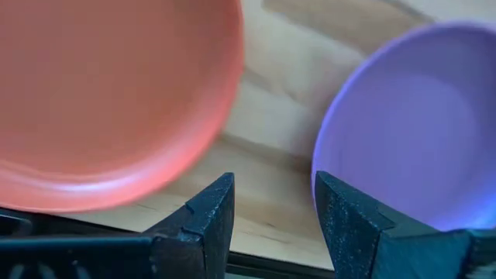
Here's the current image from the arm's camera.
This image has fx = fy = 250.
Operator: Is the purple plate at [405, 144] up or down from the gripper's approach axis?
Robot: down
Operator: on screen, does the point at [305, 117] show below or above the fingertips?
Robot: above
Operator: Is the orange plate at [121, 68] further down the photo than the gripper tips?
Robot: no
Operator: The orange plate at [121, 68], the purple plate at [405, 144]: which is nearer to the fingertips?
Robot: the orange plate
